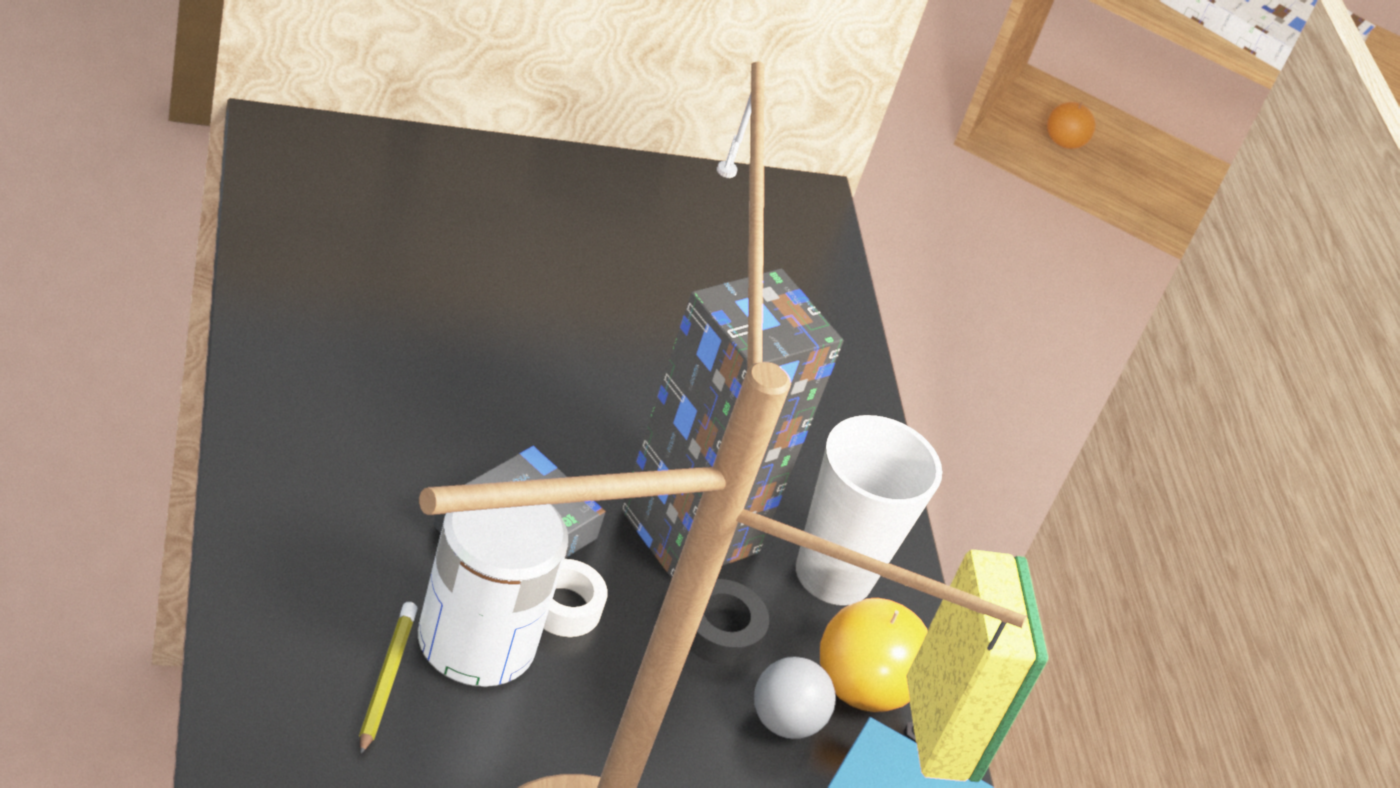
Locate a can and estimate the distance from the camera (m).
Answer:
(491,592), 1.254 m

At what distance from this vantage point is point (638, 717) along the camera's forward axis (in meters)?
1.12

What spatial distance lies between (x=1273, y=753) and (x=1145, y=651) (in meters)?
0.24

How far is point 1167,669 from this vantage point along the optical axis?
1870 mm

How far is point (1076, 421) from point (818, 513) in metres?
1.41

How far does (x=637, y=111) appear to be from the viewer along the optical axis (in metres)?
1.71

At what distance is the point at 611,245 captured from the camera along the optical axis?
1647mm

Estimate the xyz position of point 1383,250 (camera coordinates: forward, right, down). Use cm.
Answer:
(160.1, 50.8, -10.7)

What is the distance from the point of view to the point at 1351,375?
5.338 feet

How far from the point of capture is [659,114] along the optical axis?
1.72 m

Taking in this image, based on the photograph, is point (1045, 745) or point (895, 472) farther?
point (1045, 745)

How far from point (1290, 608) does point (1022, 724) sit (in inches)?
20.67

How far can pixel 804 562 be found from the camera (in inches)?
56.48

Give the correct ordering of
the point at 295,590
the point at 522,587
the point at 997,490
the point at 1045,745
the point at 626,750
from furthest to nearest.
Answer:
the point at 997,490
the point at 1045,745
the point at 295,590
the point at 522,587
the point at 626,750

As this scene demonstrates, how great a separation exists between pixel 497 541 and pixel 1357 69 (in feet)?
2.68

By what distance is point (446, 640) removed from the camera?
1.29 meters

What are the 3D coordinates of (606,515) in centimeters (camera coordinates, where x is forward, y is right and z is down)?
(144.6, -6.3, 8.2)
